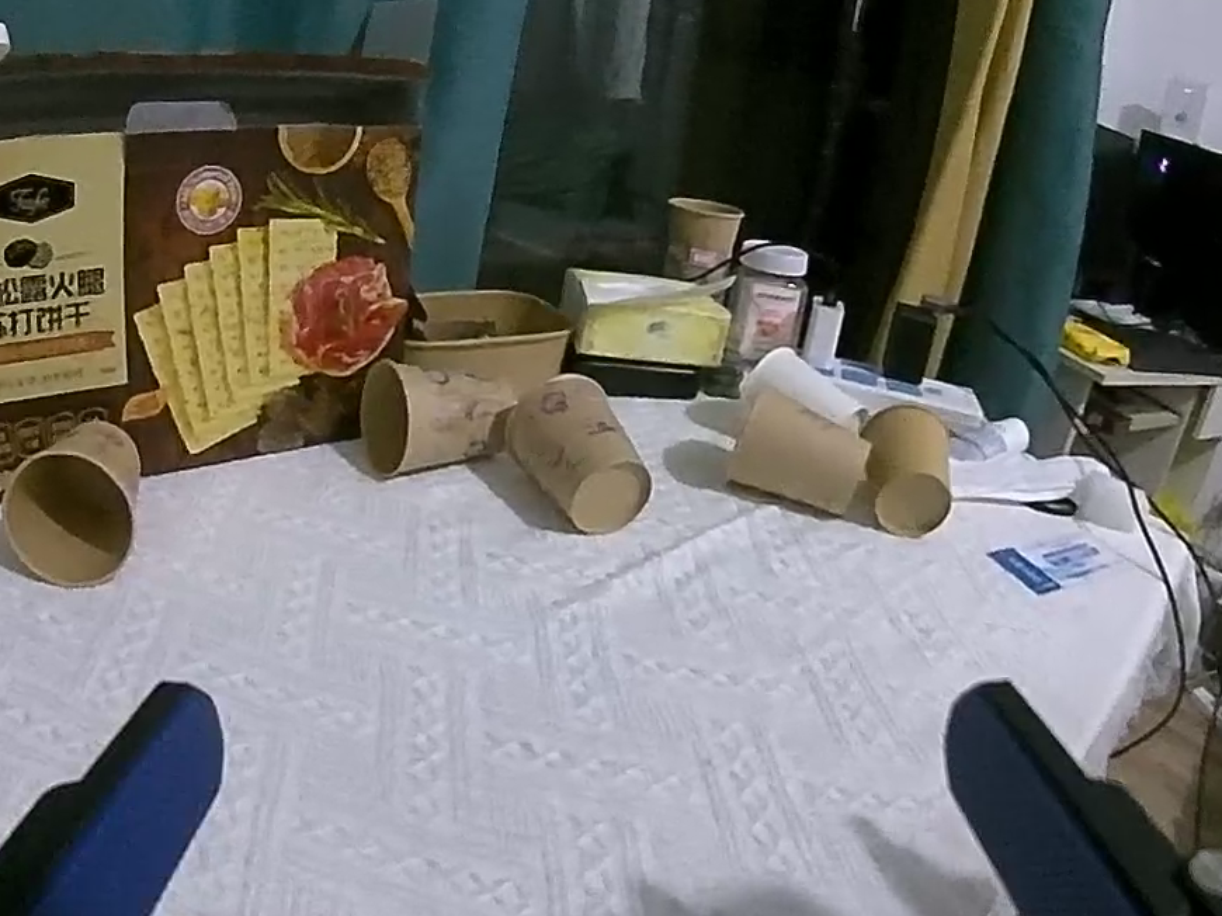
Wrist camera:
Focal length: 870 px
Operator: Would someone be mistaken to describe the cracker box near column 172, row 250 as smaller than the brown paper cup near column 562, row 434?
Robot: yes
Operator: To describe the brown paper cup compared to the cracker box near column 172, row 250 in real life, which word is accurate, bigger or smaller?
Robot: smaller
